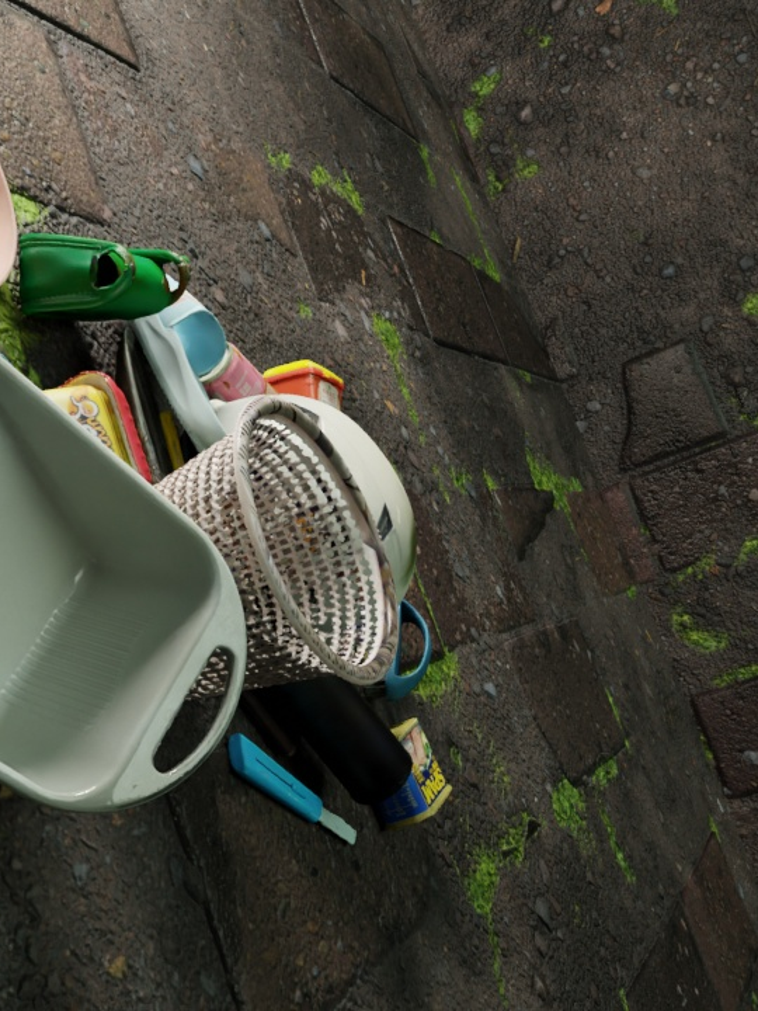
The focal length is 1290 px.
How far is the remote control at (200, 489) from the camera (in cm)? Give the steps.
Opposite edges: (219, 440), (219, 551)
True size across the view: about 10.4 cm
Apparent size = 551 - 440 = 111 px
Depth = focal length * true size / apparent size = 1290 * 10.4 / 111 = 120.9 cm
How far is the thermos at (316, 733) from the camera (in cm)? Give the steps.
Opposite edges: (283, 684), (374, 807)
True size across the view: about 13.7 cm
Apparent size = sqrt((374 - 283)^2 + (807 - 684)^2) = 153 px
Depth = focal length * true size / apparent size = 1290 * 13.7 / 153 = 115.5 cm
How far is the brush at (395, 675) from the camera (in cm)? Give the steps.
Opposite edges: (411, 602), (389, 699)
True size across the view: about 10.9 cm
Apparent size = sqrt((411 - 389)^2 + (699 - 602)^2) = 99 px
Depth = focal length * true size / apparent size = 1290 * 10.9 / 99 = 142.0 cm
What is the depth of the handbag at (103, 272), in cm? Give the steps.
Opposite edges: (17, 270), (187, 285)
True size across the view: about 14.3 cm
Apparent size = sqrt((187 - 17)^2 + (285 - 270)^2) = 171 px
Depth = focal length * true size / apparent size = 1290 * 14.3 / 171 = 107.9 cm
